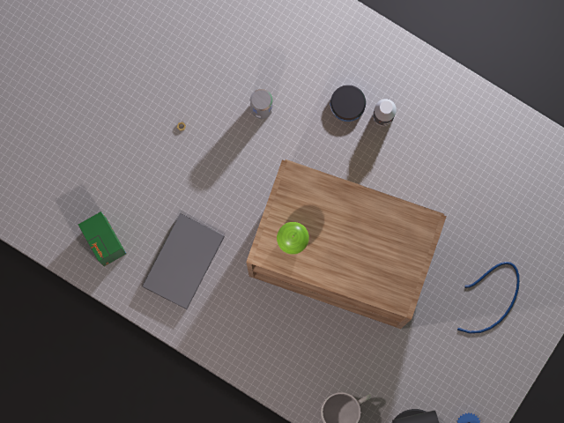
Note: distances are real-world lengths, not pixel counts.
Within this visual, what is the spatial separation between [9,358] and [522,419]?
144.1cm

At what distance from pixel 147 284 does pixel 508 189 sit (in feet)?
2.923

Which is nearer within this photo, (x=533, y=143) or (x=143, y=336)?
(x=533, y=143)

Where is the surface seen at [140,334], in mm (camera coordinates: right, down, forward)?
(-395, 344, 6016)

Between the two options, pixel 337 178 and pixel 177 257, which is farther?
pixel 177 257

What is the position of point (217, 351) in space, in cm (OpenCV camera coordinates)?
(-15.4, 33.1, 510.2)

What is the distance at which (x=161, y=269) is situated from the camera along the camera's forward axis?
5.095m

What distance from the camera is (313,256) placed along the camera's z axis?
15.396 ft

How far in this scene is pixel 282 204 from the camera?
15.435 ft

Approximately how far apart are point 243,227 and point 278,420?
102.0cm

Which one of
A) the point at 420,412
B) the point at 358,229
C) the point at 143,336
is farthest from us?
the point at 143,336

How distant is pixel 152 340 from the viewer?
601.4 centimetres

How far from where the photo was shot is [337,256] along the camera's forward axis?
184.75 inches

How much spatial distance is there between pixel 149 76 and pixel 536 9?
1426mm

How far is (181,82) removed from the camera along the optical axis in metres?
5.169

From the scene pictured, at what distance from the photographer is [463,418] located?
16.646 feet

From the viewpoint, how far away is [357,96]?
5.130m
